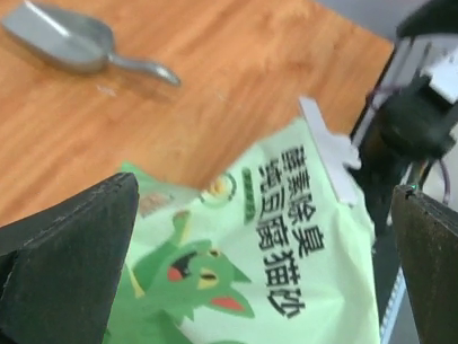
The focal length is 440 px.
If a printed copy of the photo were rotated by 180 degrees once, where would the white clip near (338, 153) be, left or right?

left

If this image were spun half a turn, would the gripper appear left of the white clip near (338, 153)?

no

